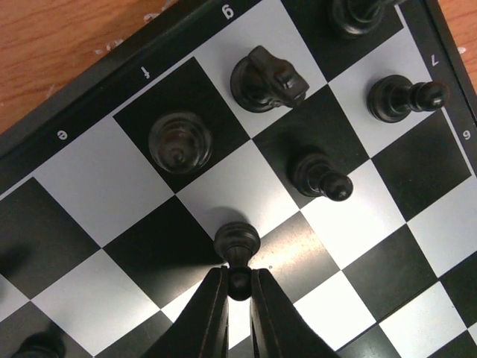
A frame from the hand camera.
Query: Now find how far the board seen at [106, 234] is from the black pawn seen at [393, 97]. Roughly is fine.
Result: Approx. 10 centimetres.
